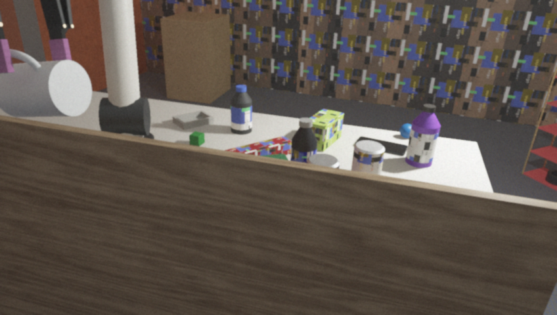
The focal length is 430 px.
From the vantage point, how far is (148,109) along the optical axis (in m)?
1.129

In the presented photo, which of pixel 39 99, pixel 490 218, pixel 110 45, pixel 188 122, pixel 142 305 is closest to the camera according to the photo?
pixel 39 99

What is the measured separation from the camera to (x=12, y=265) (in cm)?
99.1

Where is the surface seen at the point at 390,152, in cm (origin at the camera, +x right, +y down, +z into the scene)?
(31.0, -1.4, 118.0)

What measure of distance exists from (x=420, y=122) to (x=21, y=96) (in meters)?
0.862

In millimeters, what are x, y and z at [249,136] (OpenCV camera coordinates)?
(-84, -63, 1260)

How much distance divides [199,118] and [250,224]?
0.695m

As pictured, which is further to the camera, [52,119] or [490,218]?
[52,119]

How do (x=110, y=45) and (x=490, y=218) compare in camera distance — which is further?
(x=110, y=45)

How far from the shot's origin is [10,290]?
103.6cm

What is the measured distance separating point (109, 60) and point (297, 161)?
519mm

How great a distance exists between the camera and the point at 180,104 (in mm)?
1491

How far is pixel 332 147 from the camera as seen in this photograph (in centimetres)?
120.9

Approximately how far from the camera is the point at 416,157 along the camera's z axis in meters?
1.103

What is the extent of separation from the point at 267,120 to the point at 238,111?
16.5 centimetres

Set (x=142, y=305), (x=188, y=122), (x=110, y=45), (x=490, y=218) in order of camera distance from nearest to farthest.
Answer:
(x=490, y=218) → (x=142, y=305) → (x=110, y=45) → (x=188, y=122)

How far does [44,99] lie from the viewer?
0.563 meters

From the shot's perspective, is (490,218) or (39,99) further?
(490,218)

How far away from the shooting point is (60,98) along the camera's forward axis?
57.2 cm

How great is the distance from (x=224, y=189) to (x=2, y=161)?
1.565 ft

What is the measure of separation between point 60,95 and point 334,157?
511 millimetres

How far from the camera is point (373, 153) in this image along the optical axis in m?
0.903

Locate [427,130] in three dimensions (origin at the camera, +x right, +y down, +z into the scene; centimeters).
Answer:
(37.3, -6.8, 106.5)
